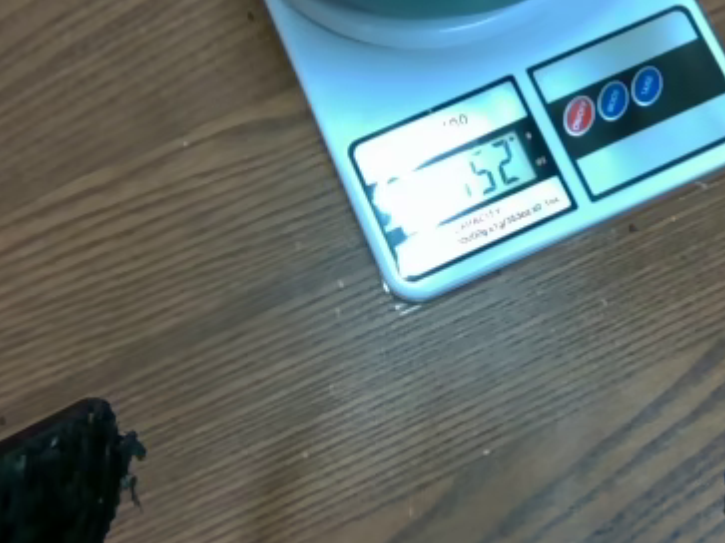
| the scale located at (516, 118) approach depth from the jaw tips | 16.0 centimetres |
